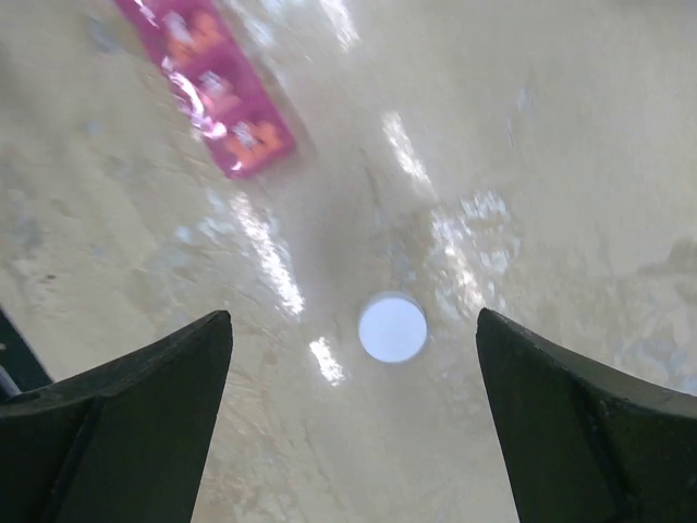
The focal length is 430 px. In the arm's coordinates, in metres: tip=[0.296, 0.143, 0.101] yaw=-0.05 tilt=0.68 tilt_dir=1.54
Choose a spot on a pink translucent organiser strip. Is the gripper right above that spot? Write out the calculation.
Pink translucent organiser strip: pixel (187, 40)
Spot straight below the gripper: (356, 266)
Gap right in the picture ≈ -0.083 m
Gap up in the picture ≈ 0.116 m
Picture right, in the arm's axes = (cos(yaw), sin(yaw)) = (cos(-0.05), sin(-0.05)) = (0.999, -0.050)
Picture up, in the arm's axes = (-sin(yaw), cos(yaw)) = (0.050, 0.999)
Move = gap right × picture right + gap up × picture up = -0.083 × (0.999, -0.050) + 0.116 × (0.050, 0.999) = (-0.077, 0.120) m
Target = tip + move = (0.296, 0.143) + (-0.077, 0.120) = (0.219, 0.263) m
Distance to move = √((-0.077)² + 0.120²) = 0.143 m
Lined up (within 0.02 m)? 0.143 ≥ 0.02, so no
